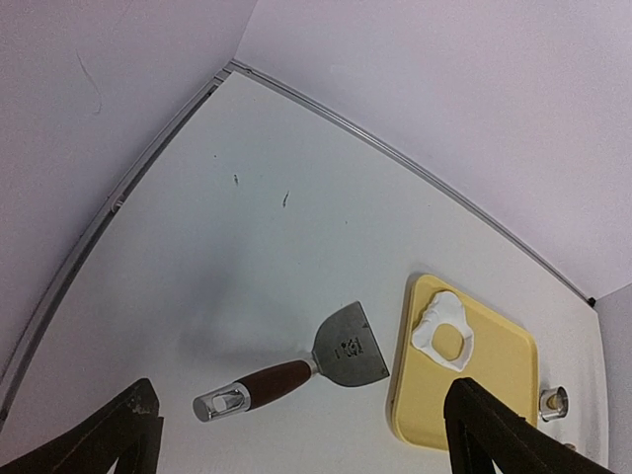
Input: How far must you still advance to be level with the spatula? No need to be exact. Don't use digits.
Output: One hundred eighty-four millimetres.
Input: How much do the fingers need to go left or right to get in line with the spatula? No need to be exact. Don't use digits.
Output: Thirty-nine millimetres to the right.
